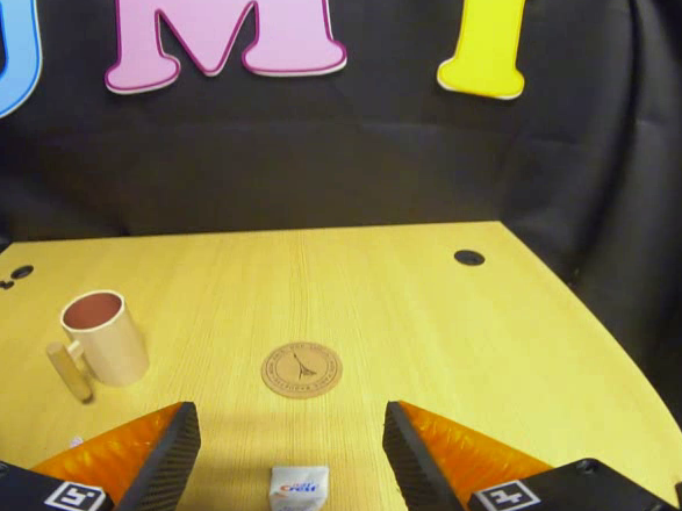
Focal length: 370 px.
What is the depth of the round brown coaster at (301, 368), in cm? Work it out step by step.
Actual size ~ 8.6 cm
Opposite edges: (260, 370), (342, 370)
Size in the image = 342 - 260 = 82 px
Depth = focal length * actual size / size in the image = 370 * 8.6 / 82 = 38.8 cm
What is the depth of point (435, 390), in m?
0.329
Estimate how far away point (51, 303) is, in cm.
51.4
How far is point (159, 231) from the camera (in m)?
0.670
